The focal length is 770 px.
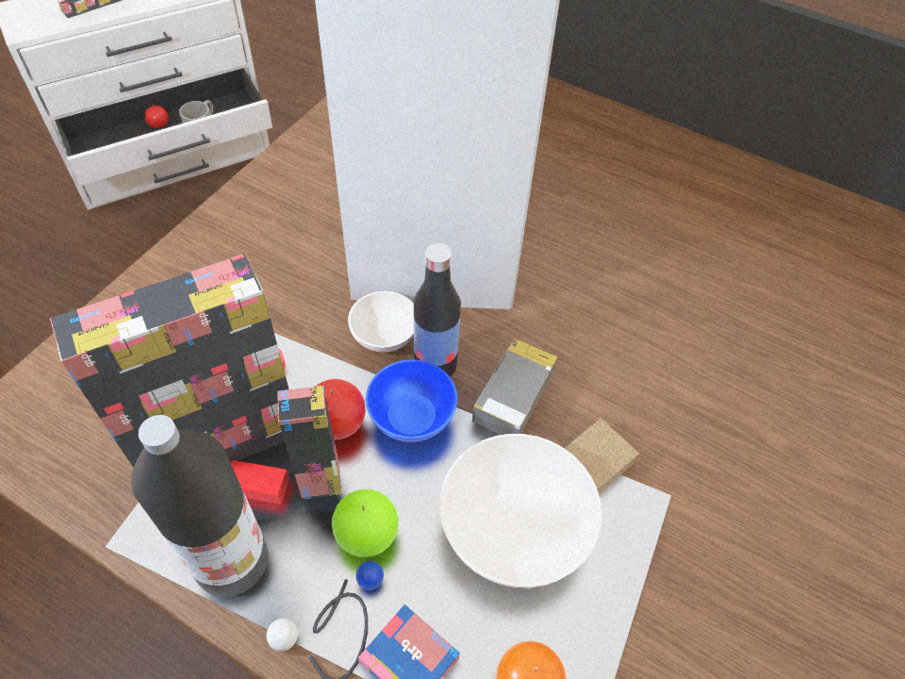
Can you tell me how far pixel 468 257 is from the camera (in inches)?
41.40

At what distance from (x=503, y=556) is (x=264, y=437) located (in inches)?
13.02

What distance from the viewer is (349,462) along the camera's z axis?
0.98 metres

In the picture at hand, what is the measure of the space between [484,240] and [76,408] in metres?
0.58

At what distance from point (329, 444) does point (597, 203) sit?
0.66 m

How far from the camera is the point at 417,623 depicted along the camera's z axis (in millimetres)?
844

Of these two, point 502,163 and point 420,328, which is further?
point 420,328

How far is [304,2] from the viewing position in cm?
300.3

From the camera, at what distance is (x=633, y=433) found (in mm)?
1025

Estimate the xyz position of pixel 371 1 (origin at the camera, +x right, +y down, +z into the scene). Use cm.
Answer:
(-7.9, -33.0, 75.2)

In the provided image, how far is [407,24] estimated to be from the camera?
0.77 metres

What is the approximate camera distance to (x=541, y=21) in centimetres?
76.5

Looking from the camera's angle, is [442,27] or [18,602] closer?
[442,27]

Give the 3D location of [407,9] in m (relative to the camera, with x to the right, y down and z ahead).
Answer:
(-0.044, -0.324, 0.758)

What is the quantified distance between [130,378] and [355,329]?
1.217 feet

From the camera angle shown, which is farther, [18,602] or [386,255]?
[18,602]

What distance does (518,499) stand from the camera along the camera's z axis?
959 millimetres
